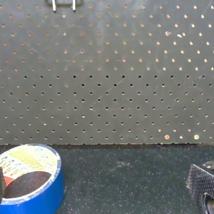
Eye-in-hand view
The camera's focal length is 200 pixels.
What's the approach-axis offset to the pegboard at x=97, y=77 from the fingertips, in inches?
Approx. 8.6 in.
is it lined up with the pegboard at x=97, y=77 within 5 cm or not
Yep.
